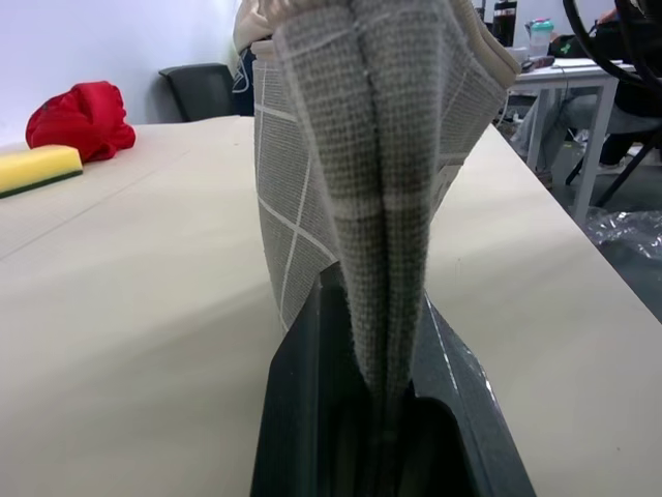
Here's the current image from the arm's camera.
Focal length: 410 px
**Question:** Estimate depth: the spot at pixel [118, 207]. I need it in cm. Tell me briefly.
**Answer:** The camera is 36.9 cm from the spot at pixel [118, 207].

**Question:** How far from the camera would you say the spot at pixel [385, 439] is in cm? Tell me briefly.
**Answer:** Close to 6.2 cm.

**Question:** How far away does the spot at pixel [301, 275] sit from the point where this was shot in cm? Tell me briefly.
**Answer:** Roughly 12.1 cm.

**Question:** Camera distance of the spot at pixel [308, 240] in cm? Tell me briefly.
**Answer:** Close to 11.4 cm.

